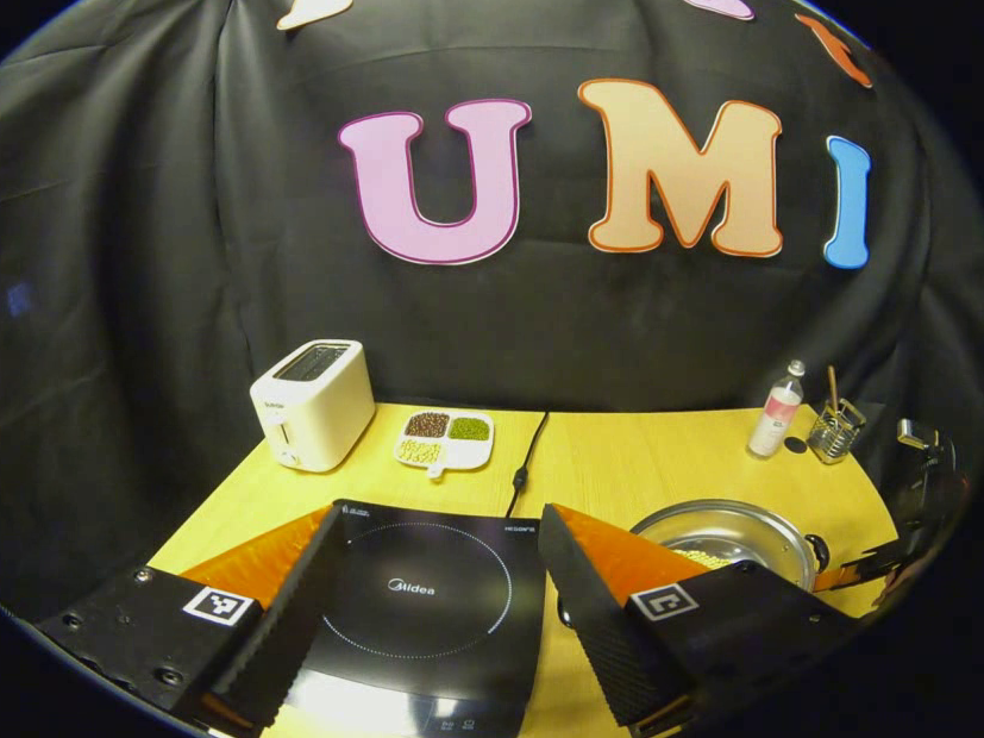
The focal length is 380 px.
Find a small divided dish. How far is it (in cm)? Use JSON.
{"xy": [446, 437], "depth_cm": 61.0}
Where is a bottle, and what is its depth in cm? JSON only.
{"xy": [758, 449], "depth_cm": 44.5}
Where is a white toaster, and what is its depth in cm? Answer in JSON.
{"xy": [314, 404], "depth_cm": 50.8}
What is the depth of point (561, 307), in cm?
57.5
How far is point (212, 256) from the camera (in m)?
0.640
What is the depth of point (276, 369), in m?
0.573
